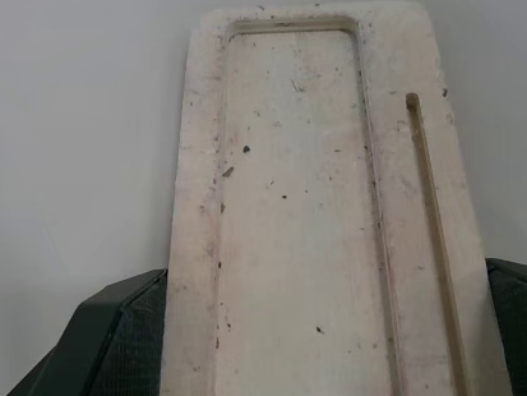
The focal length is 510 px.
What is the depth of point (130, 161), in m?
0.113
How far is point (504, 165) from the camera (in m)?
0.107
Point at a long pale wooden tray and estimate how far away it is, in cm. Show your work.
Position in the image: (328, 289)
Endpoints: (169, 281), (486, 281)
Apparent span = 486 − 169 = 317 px
True span ≈ 6.1 cm
Depth = focal length × true span ÷ apparent span = 510 × 6.1 ÷ 317 = 9.8 cm
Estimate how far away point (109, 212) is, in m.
0.108
